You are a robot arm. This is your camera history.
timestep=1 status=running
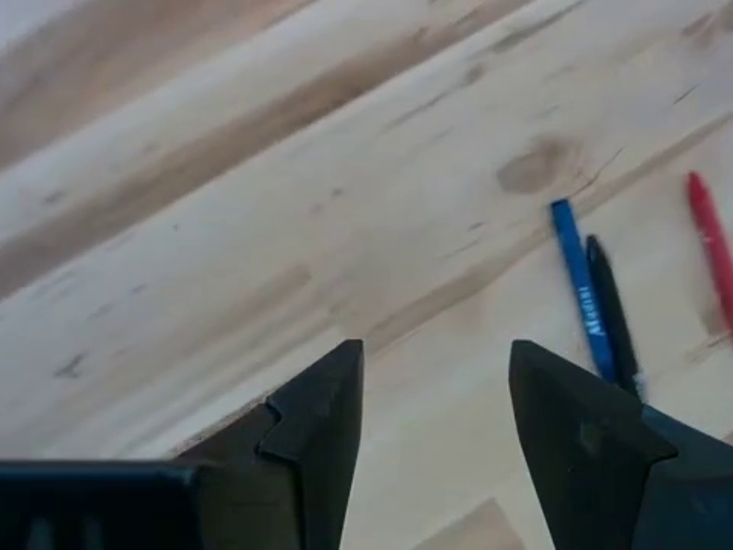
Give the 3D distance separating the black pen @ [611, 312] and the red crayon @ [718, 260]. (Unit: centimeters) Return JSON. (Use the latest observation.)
{"value_cm": 6.0}
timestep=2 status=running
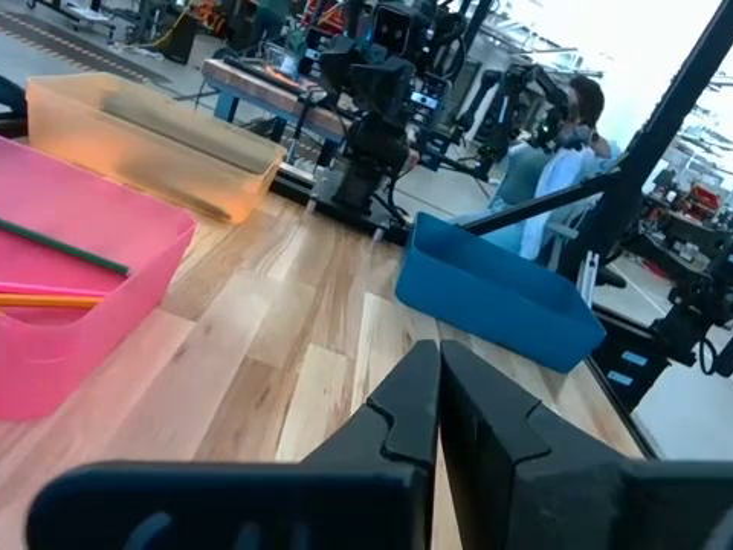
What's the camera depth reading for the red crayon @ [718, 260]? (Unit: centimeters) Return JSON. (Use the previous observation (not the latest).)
{"value_cm": 22.0}
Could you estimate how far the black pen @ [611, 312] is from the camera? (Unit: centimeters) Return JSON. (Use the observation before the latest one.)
{"value_cm": 21.4}
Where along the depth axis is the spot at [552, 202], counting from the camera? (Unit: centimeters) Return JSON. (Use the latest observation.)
{"value_cm": 71.7}
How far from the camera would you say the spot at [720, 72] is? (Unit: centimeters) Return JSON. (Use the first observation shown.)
{"value_cm": 22.1}
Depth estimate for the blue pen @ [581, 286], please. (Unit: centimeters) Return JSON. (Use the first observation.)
{"value_cm": 21.6}
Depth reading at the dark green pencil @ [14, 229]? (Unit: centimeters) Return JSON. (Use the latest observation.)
{"value_cm": 40.0}
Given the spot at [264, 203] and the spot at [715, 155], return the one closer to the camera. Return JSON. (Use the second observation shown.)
{"value": "spot at [264, 203]"}
